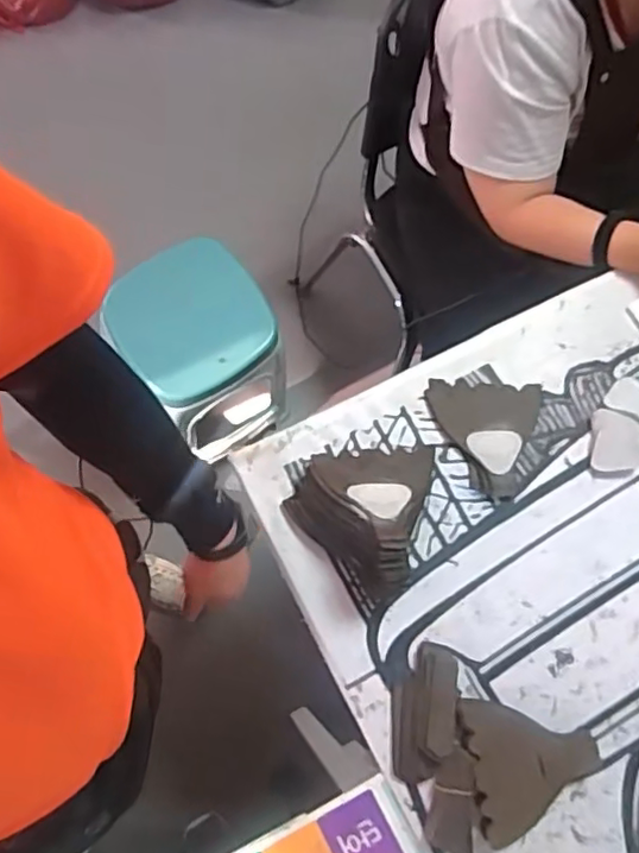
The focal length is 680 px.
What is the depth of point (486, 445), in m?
0.861
